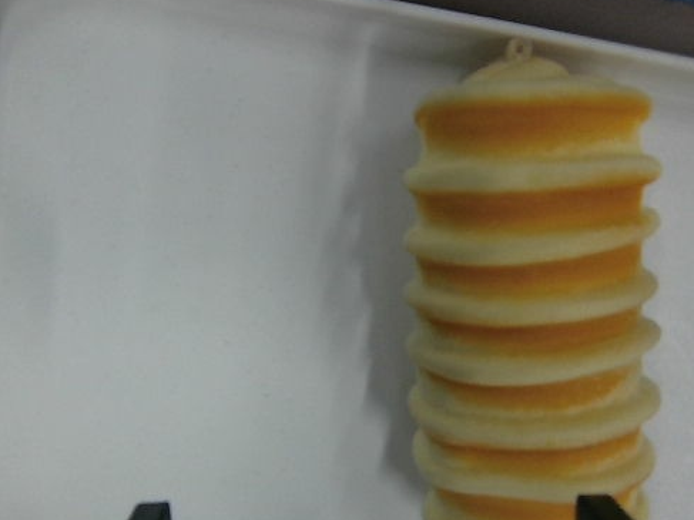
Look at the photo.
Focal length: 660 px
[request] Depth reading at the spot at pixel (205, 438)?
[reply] 21.9 centimetres
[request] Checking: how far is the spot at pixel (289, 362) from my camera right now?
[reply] 21.2 centimetres
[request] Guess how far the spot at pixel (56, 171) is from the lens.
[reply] 19.8 centimetres
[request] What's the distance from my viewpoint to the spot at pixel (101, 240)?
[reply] 20.3 centimetres
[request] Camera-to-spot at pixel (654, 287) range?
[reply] 17.1 centimetres
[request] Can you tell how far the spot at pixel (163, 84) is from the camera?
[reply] 19.2 centimetres
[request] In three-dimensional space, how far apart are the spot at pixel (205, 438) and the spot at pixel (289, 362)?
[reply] 4.0 centimetres
